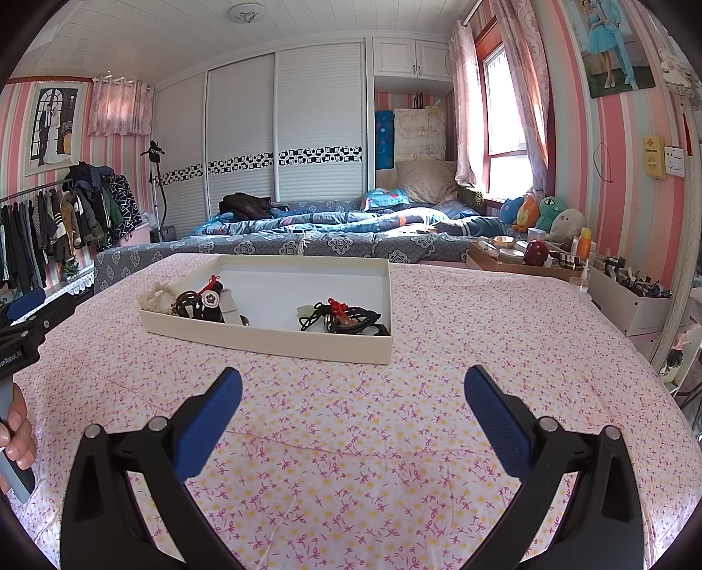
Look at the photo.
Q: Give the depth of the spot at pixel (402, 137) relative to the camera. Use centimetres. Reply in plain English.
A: The photo places the spot at pixel (402, 137) at a depth of 253.3 cm.
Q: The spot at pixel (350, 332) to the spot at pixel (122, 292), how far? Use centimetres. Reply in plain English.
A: The Euclidean distance from the spot at pixel (350, 332) to the spot at pixel (122, 292) measures 49.7 cm.
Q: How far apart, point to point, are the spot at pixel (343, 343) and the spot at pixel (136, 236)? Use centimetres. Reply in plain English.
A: Taking depth into account, the spot at pixel (343, 343) and the spot at pixel (136, 236) are 321.8 cm apart.
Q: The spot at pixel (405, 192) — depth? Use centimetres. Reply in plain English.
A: The spot at pixel (405, 192) appears at a camera distance of 244.6 cm.
